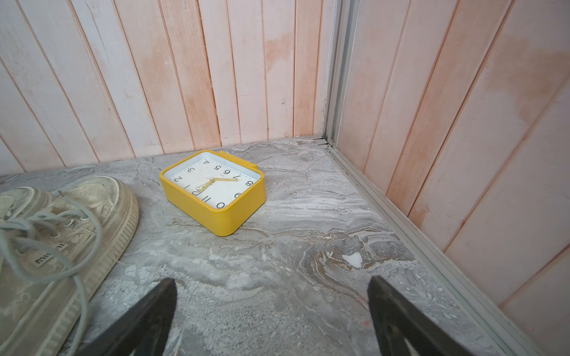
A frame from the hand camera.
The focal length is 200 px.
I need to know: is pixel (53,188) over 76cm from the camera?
No

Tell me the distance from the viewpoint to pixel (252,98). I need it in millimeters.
449mm

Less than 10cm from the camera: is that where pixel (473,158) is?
No

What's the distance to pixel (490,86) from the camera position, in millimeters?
204mm

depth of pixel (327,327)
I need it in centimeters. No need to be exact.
18cm

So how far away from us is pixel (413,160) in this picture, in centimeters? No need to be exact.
30cm

